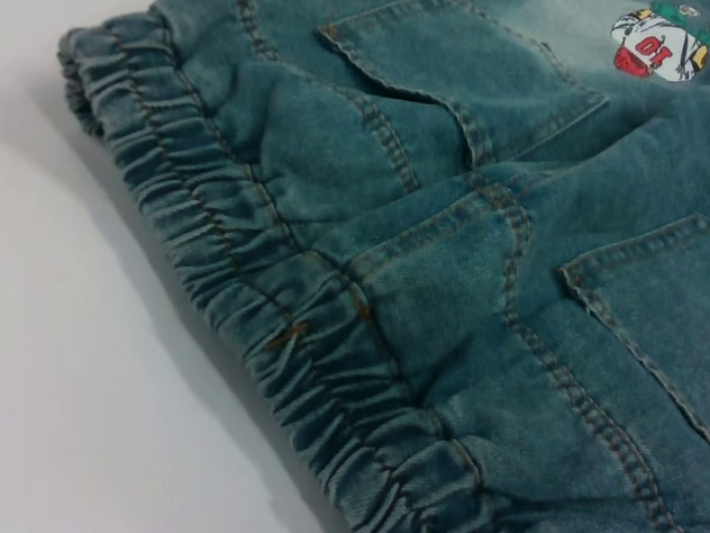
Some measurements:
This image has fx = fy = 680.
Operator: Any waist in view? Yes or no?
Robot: yes
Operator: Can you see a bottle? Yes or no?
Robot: no
